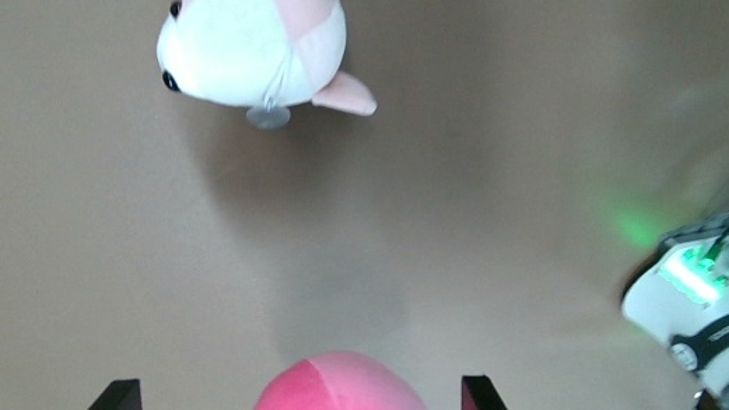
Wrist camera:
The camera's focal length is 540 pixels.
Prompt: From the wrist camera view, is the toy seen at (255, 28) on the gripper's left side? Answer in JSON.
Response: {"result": true}

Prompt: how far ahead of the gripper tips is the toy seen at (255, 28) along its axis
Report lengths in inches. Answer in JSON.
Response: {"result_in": 5.6}

